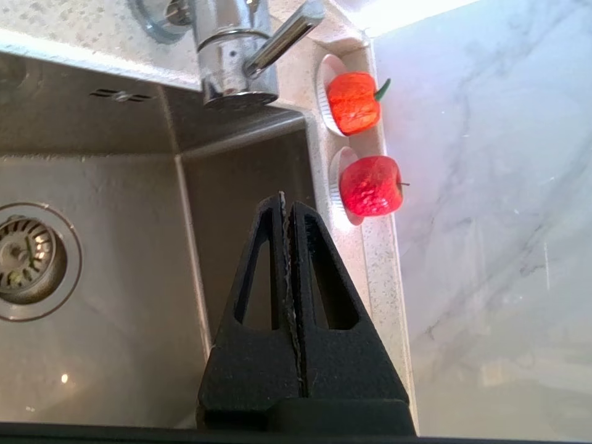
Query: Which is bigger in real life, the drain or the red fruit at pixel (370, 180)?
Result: drain
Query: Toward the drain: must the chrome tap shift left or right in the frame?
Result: left
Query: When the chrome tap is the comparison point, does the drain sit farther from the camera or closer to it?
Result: farther
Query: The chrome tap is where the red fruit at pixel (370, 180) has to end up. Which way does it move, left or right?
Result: left
